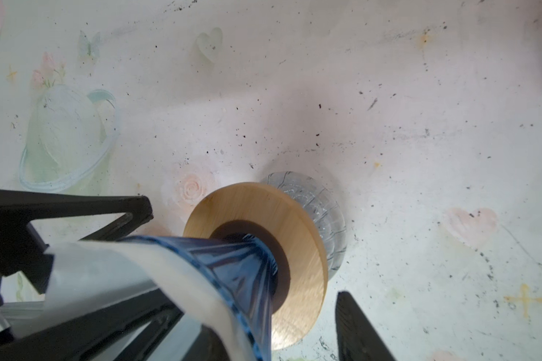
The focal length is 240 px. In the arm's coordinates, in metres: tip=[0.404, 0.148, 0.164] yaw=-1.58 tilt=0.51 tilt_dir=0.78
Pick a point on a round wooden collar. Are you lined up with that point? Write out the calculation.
Round wooden collar: at (246, 204)
Going straight down, the gripper lands at: (314, 253)
Offset right in the picture ≈ -0.041 m
Offset up in the picture ≈ 0.023 m
Picture right, in the arm's axes = (cos(yaw), sin(yaw)) = (cos(-1.58), sin(-1.58)) = (-0.009, -1.000)
Picture up, in the arm's axes = (-sin(yaw), cos(yaw)) = (1.000, -0.009)
Move = offset right × picture right + offset up × picture up = -0.041 × (-0.009, -1.000) + 0.023 × (1.000, -0.009) = (0.023, 0.041) m
Goal = tip + move = (0.404, 0.148) + (0.023, 0.041) = (0.427, 0.189) m
Length of the move = √(0.023² + 0.041²) = 0.047 m
Lined up (within 0.02 m)? 0.047 ≥ 0.02, so no
